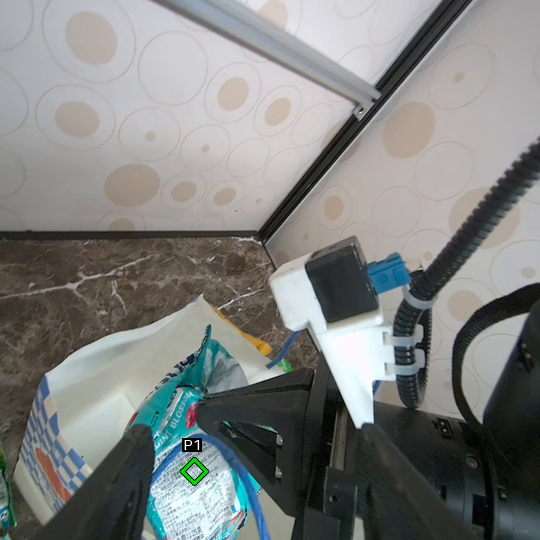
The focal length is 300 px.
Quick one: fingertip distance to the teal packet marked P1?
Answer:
12.8 centimetres
